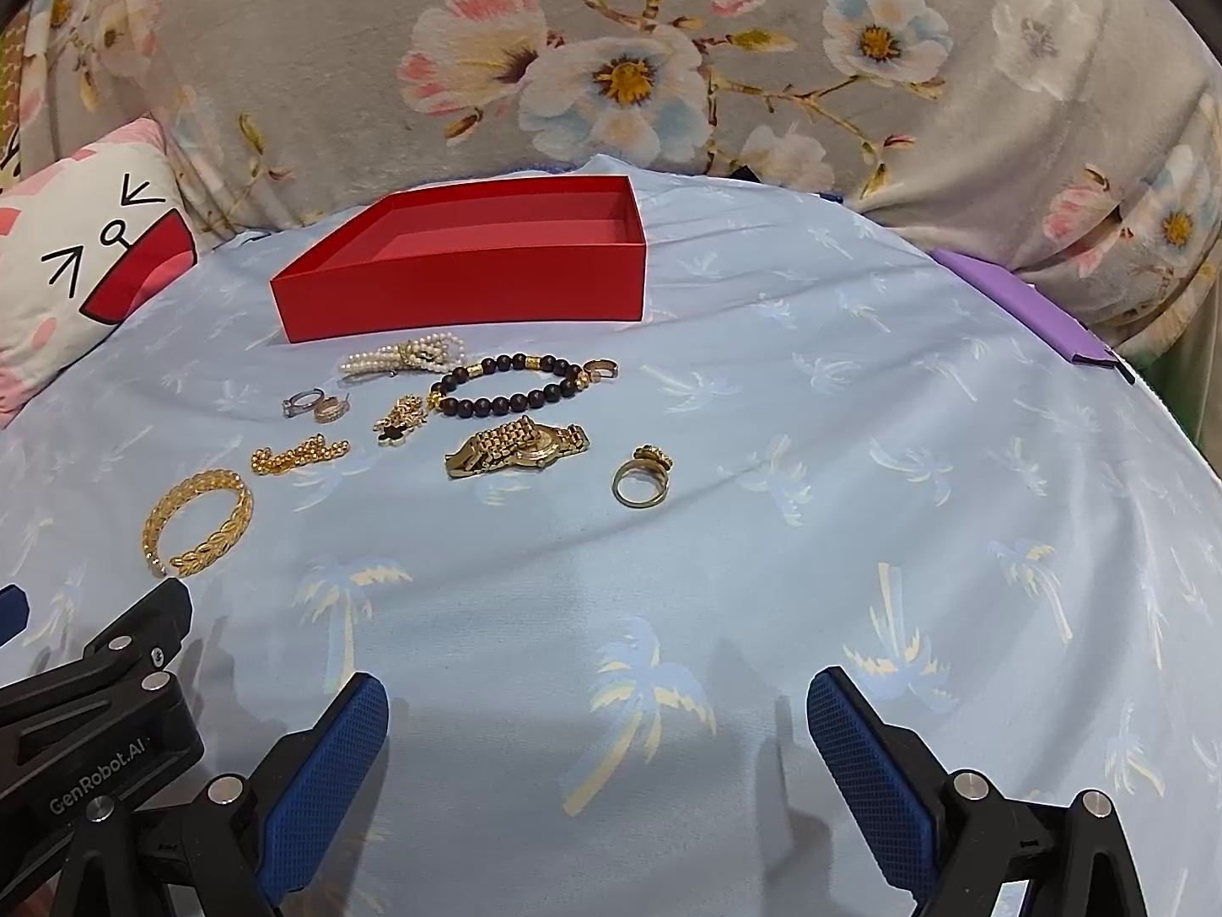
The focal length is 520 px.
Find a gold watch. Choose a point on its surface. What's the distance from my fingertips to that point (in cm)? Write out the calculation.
Where the fingertips would meet: at (603, 677), depth ≈ 12.9 cm
Gold watch: at (518, 448), depth ≈ 20.0 cm
Ahead = object depth − fingertip depth = 20.0 − 12.9 = 7.1 cm
Right of the fingertips ≈ -3.3 cm
Down from the fingertips ≈ -7.0 cm
Straight-line distance = √(ahead² + right² + down²) = √(7.1² + (-3.3)² + (-7.0)²) = 10.5 cm
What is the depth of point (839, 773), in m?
0.09
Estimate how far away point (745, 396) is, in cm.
24.0
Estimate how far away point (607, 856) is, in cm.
10.6
